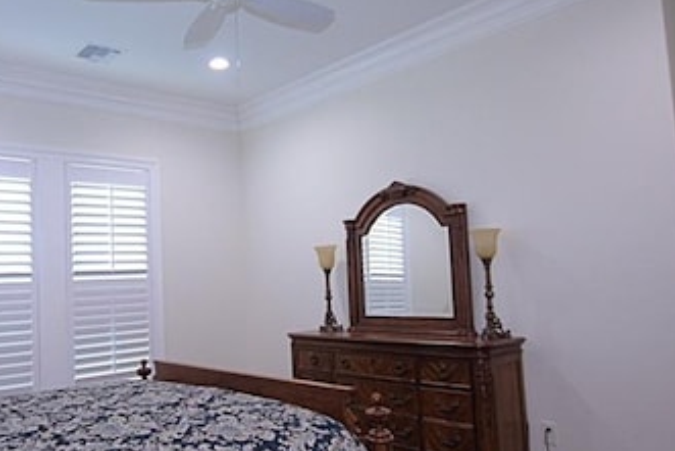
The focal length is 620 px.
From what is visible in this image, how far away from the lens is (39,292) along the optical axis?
13.3 feet

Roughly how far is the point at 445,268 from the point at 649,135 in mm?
1276

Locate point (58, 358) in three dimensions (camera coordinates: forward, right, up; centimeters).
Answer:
(411, -197, -93)

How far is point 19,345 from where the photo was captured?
392 centimetres

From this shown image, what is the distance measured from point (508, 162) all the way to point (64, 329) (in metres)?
3.14

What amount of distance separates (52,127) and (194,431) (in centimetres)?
312

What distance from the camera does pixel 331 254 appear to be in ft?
14.6

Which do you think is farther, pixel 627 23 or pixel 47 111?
pixel 47 111

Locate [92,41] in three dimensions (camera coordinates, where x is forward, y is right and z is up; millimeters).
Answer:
(3780, -1568, 1175)

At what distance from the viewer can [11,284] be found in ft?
12.9

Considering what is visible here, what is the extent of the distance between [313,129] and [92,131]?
5.60ft

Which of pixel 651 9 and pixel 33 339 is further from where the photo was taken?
pixel 33 339

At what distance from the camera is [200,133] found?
207 inches

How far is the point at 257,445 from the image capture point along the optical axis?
195 centimetres

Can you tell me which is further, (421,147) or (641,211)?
(421,147)

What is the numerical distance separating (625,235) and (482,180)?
84 cm

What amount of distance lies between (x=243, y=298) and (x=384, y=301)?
1.60 m

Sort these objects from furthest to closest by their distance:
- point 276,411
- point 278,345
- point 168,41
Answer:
1. point 278,345
2. point 168,41
3. point 276,411

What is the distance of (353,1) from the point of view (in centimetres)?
358

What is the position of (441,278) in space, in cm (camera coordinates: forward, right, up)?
(393, 61, -32)

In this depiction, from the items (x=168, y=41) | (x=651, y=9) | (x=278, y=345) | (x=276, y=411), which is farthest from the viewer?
(x=278, y=345)

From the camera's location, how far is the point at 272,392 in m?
2.64

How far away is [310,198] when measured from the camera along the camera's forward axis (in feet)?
16.0
